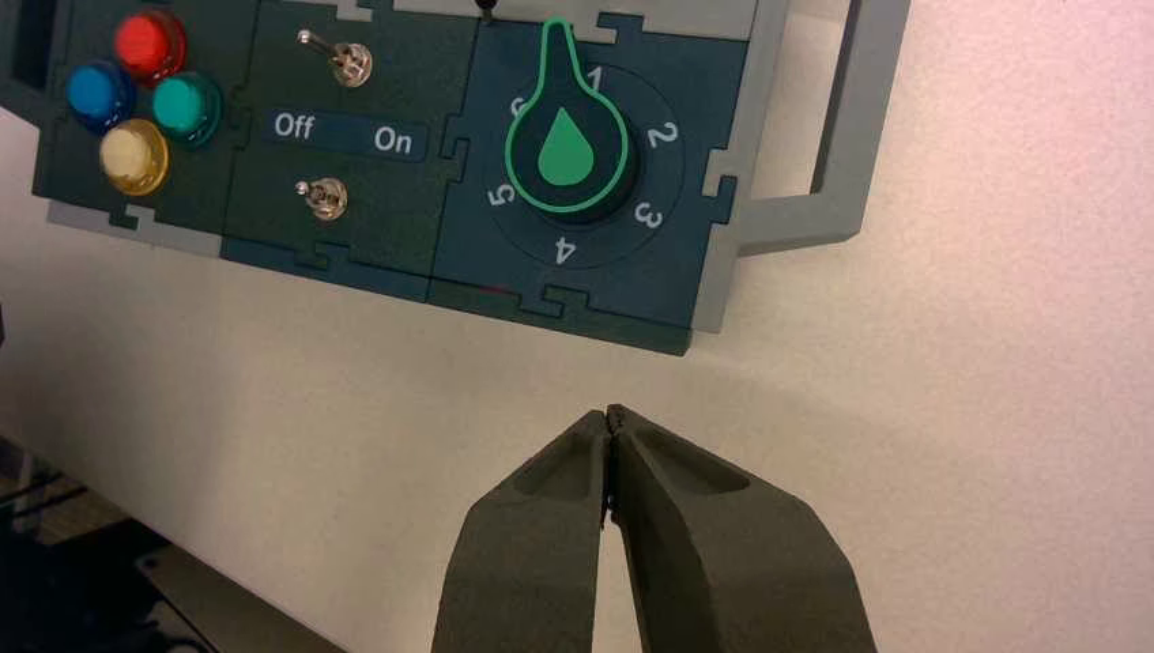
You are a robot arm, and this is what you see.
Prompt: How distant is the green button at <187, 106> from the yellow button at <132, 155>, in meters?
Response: 0.034m

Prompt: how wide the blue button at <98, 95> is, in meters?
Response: 0.027m

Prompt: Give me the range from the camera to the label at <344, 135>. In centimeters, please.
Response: 22.8cm

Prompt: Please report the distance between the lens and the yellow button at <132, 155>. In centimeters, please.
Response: 24.2cm

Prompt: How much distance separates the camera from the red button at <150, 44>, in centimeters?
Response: 23.7cm

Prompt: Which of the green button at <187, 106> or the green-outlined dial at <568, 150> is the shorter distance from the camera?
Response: The green-outlined dial

